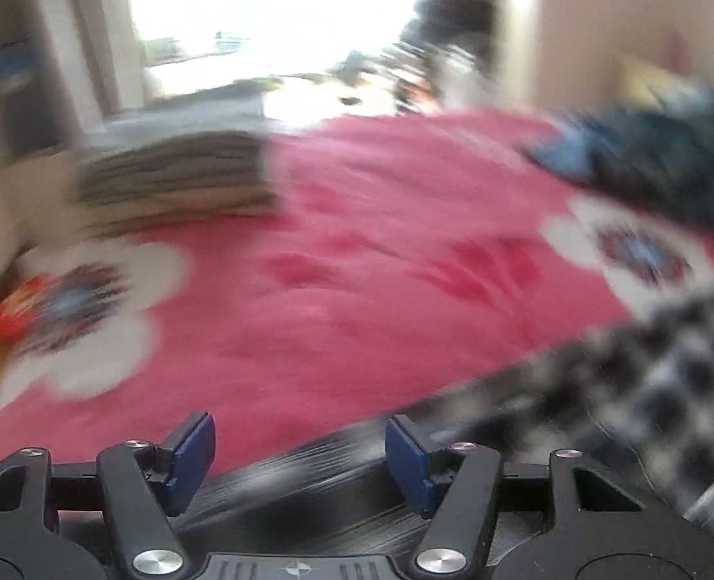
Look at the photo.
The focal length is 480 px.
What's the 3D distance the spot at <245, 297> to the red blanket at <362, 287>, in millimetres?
97 millimetres
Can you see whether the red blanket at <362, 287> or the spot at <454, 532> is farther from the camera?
the red blanket at <362, 287>
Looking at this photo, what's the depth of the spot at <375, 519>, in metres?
0.215 metres
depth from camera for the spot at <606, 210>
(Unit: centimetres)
54.2 centimetres
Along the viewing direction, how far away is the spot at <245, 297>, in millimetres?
385 millimetres
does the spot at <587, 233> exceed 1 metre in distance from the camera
no
